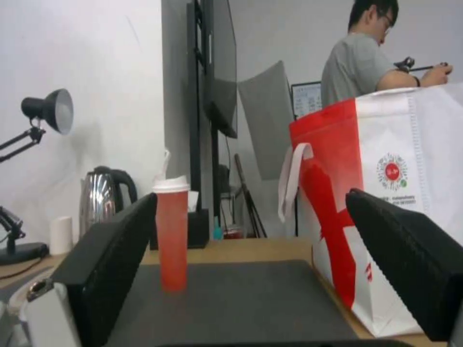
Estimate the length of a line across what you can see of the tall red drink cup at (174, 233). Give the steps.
Physical size ≈ 6.6 cm
Edge pixels: (157, 235), (187, 232)
Size in the image = √((187 − 157)² + (235 − 232)²) = 30 px
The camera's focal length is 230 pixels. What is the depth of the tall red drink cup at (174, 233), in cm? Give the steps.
Distance from the camera = focal length × physical size ÷ size in the image = 230 × 6.6 ÷ 30 = 50.6 cm
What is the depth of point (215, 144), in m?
1.595
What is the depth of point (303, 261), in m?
0.679
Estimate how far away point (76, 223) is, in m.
1.015
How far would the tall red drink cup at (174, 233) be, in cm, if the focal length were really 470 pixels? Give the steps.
Distance from the camera = focal length × physical size ÷ size in the image = 470 × 6.6 ÷ 30 = 103.4 cm
